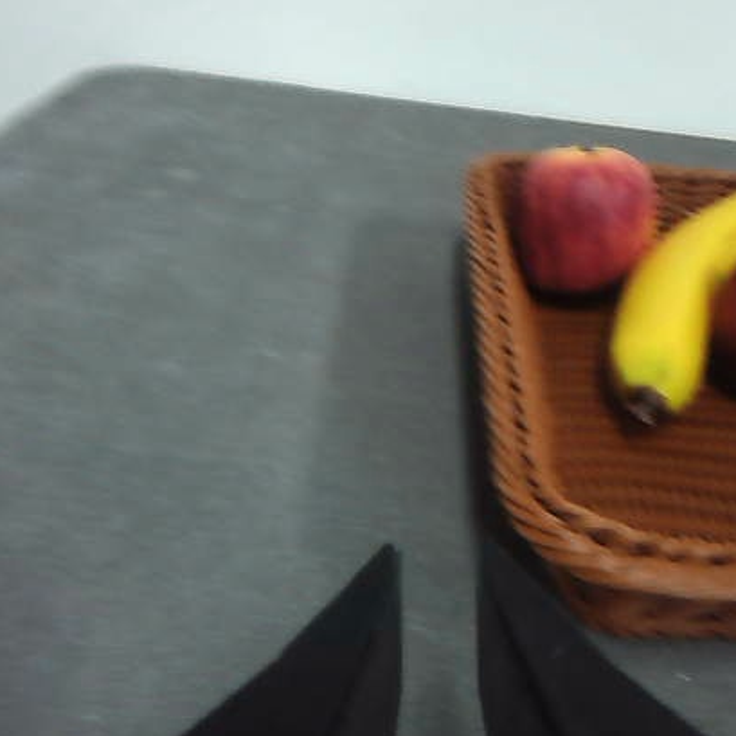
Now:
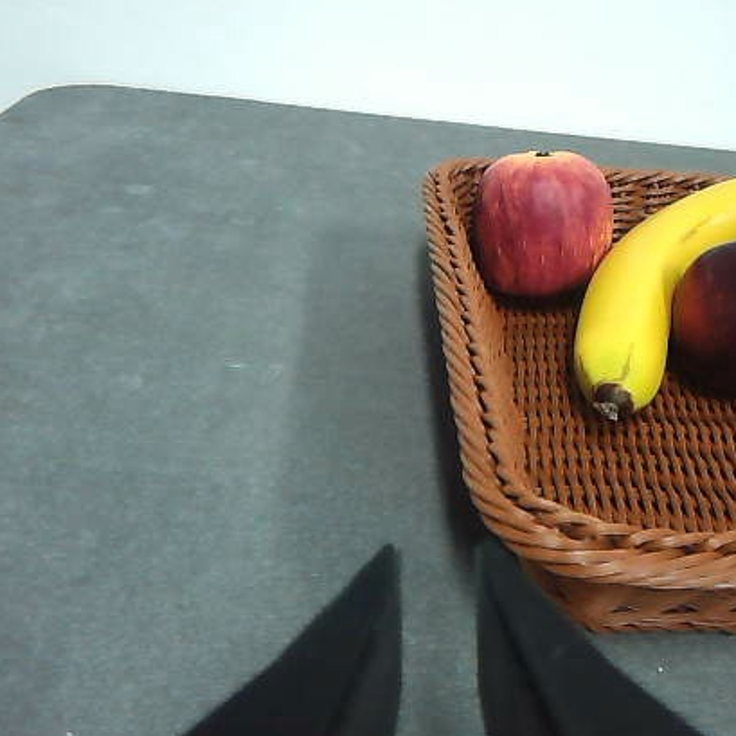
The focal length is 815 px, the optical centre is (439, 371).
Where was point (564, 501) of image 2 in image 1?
[593, 505]
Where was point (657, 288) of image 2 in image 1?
[698, 290]
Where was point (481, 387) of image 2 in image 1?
[514, 387]
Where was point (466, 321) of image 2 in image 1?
[502, 318]
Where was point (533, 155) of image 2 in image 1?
[578, 150]
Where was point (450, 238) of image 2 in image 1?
[490, 233]
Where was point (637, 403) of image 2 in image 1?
[674, 408]
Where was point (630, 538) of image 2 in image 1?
[660, 547]
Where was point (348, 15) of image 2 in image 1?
[394, 2]
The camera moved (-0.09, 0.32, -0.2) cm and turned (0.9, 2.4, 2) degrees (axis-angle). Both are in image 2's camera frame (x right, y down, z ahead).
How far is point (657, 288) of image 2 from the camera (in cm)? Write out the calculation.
Same point in image 1: (698, 290)
Lens distortion: small
Without the rotation = (698, 290) rotated by (-0.9, -2.4, -2) degrees = (658, 296)
Disparity in y = 296 - 288 = 8 px, too small to triangulate
Depth by eye ≈ 35.9 cm
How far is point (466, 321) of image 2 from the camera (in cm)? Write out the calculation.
Same point in image 1: (502, 318)
Lens distortion: small
Without the rotation = (502, 318) rotated by (-0.9, -2.4, -2) degrees = (466, 329)
Disparity in y = 329 - 321 = 8 px, too small to triangulate
Depth by eye ≈ 30.1 cm
